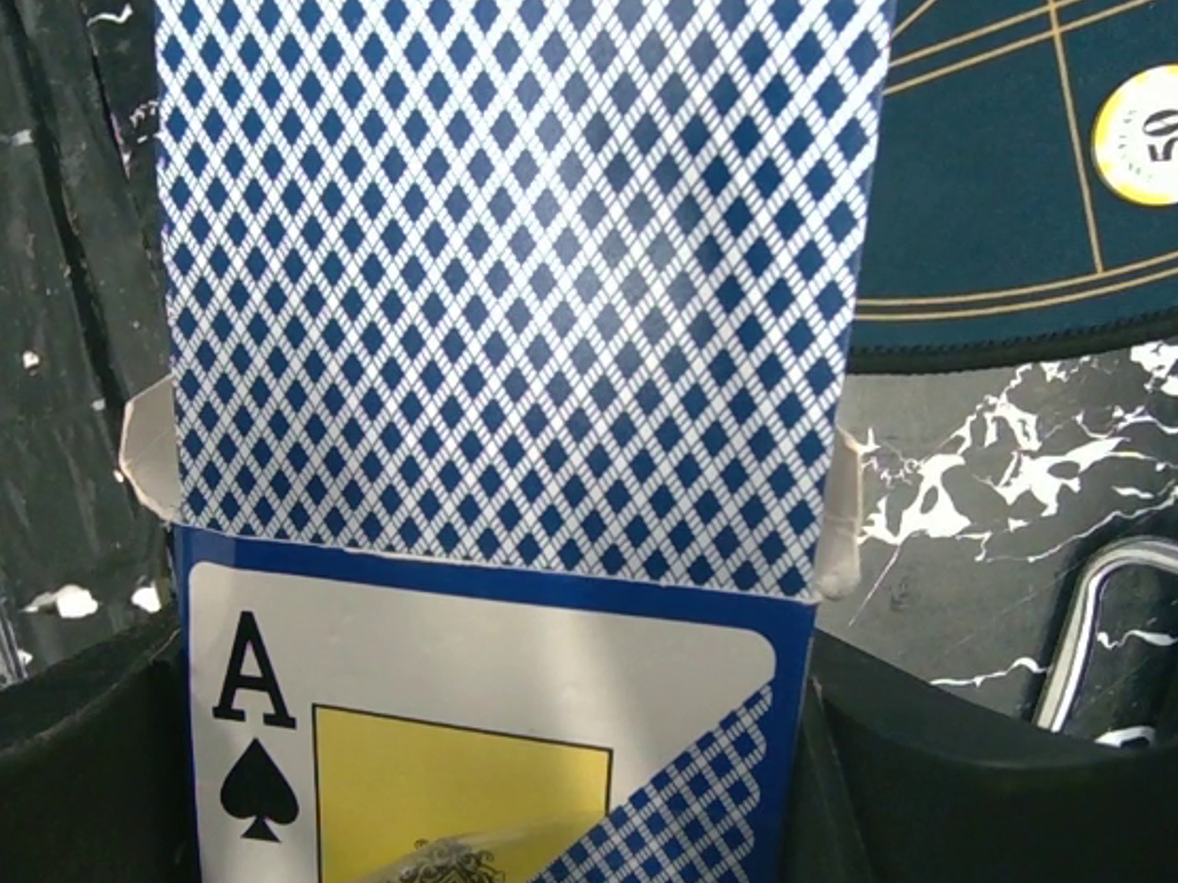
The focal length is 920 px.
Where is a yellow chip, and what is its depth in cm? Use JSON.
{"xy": [1168, 119], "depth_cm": 27.2}
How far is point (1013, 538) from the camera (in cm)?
30.1
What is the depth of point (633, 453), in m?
0.080
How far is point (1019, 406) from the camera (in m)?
0.294
